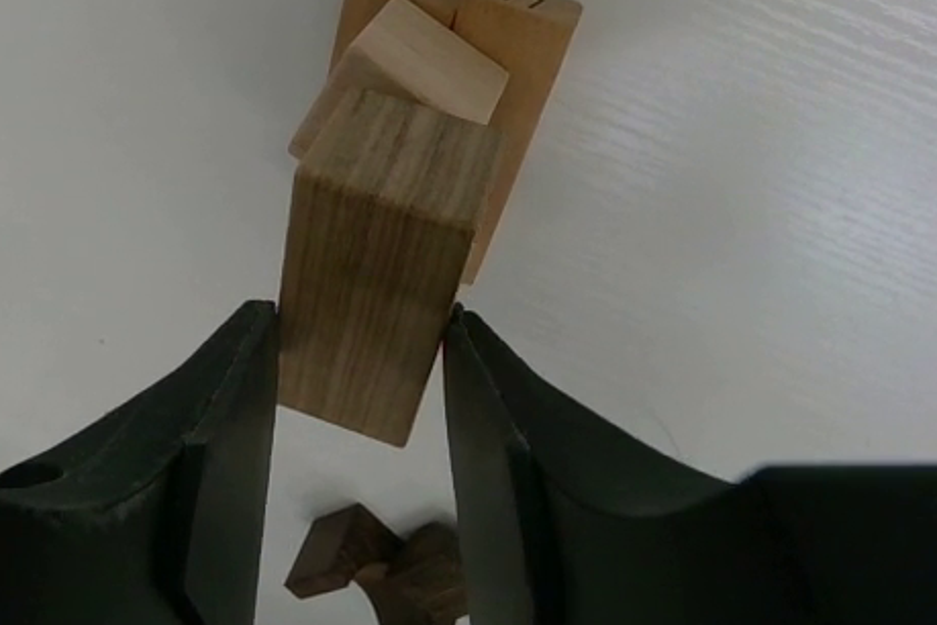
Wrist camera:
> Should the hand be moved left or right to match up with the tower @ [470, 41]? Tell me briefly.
Right, that's it.
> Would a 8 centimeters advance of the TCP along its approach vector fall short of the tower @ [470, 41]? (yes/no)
No
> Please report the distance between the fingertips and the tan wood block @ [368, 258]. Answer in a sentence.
The tan wood block @ [368, 258] is 2.3 centimeters away.
